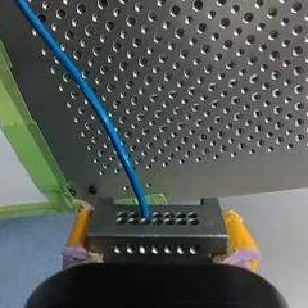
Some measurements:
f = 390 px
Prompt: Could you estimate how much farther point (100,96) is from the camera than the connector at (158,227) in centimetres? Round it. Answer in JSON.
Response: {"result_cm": 28}

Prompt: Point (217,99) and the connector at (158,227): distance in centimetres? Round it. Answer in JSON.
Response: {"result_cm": 29}

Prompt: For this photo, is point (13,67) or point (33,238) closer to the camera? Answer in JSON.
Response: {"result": "point (13,67)"}

